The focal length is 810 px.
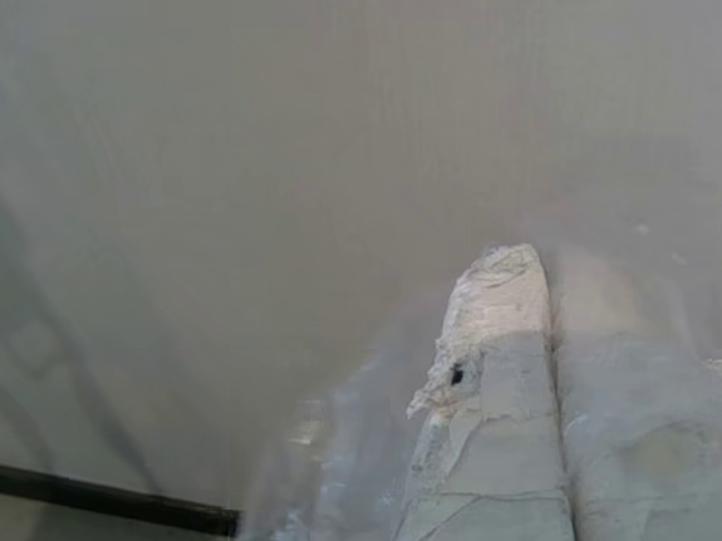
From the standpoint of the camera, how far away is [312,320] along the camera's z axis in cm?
54.6

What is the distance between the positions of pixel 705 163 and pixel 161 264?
34.0 centimetres

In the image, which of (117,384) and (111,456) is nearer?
(117,384)

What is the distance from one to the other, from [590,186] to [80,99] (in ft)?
0.890

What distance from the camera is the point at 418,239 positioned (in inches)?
18.18

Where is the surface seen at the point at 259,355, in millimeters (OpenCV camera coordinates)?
(-71, 62, 594)

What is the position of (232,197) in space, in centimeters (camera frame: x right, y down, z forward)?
(-7.1, -4.1, 47.9)

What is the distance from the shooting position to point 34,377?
708 millimetres

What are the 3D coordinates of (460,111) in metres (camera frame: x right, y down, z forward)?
(0.048, -0.076, 0.391)

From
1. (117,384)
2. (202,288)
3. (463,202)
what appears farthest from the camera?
(117,384)

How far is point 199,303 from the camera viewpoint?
1.854 ft

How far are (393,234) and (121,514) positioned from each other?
0.558 m

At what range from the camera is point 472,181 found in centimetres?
42.0

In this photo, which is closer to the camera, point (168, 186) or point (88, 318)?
point (168, 186)

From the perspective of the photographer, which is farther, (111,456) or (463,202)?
(111,456)

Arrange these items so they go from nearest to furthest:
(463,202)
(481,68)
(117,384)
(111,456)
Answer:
(481,68), (463,202), (117,384), (111,456)

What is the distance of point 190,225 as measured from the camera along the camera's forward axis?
1.662 ft

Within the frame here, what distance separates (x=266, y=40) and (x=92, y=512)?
65.0 cm

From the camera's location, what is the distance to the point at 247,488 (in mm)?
773

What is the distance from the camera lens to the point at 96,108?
0.457m

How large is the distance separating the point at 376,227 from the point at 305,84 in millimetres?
95

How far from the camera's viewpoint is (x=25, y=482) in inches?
34.84

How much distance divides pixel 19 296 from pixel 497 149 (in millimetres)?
389
